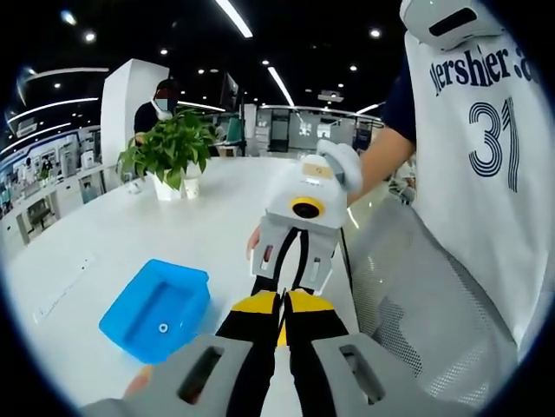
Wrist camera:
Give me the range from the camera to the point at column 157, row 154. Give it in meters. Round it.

approximately 0.50 meters

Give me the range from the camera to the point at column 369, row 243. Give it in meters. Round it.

approximately 0.34 meters

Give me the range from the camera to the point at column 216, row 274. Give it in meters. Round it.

approximately 0.32 meters

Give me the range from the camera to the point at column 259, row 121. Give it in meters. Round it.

approximately 5.39 meters

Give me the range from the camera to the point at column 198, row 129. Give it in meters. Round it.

approximately 0.57 meters

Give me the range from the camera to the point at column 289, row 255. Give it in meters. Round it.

approximately 0.39 meters

